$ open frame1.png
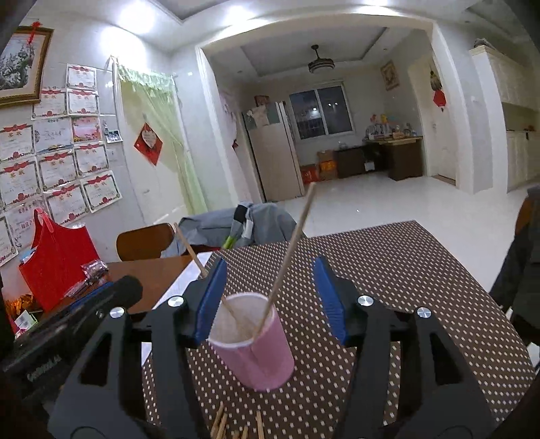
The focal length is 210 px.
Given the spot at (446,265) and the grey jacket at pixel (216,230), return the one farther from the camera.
The grey jacket at pixel (216,230).

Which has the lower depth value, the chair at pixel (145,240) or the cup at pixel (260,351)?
The cup.

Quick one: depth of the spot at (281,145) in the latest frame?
145.4 inches.

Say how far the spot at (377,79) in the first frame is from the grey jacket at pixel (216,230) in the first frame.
208.2 inches.

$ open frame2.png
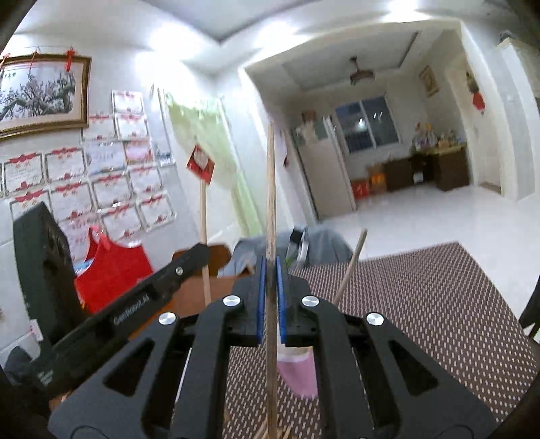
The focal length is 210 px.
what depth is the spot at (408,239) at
77.1 inches.

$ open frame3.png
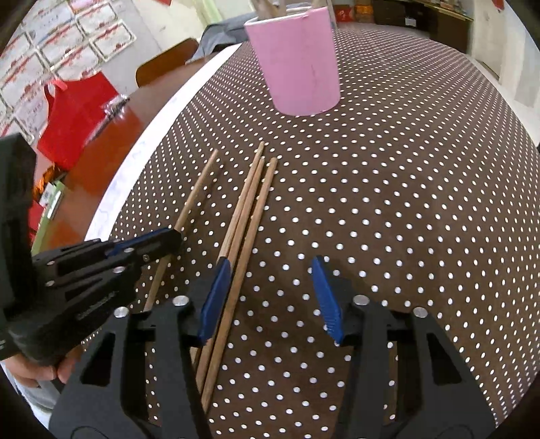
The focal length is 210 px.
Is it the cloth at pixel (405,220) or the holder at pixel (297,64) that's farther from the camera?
The holder.

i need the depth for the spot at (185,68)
19.5 inches.

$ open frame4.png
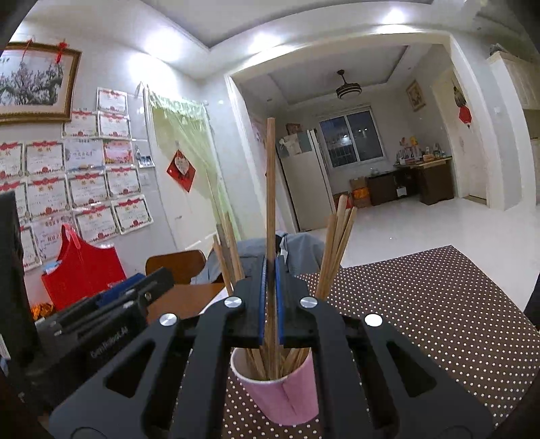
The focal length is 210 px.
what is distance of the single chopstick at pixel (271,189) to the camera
5.1 inches.

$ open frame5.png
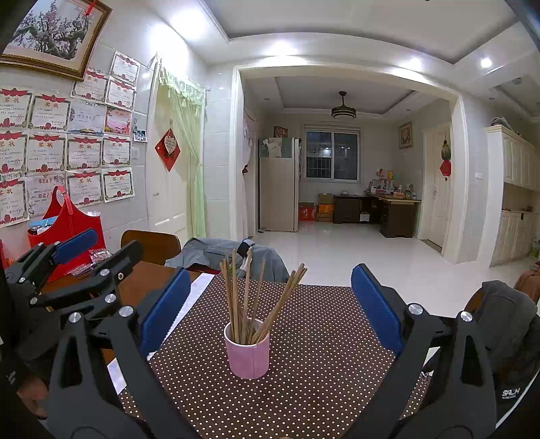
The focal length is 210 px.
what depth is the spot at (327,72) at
82.5 inches.

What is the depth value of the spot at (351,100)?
138.7 inches.

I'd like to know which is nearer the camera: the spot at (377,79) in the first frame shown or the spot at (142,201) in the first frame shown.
The spot at (142,201) in the first frame shown.

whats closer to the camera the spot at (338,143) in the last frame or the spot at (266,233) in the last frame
The spot at (266,233) in the last frame.

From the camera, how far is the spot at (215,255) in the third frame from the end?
5.8 inches.

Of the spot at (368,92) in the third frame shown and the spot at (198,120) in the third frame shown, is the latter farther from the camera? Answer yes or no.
Yes.

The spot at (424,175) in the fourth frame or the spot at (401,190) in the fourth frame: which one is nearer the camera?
The spot at (424,175) in the fourth frame.

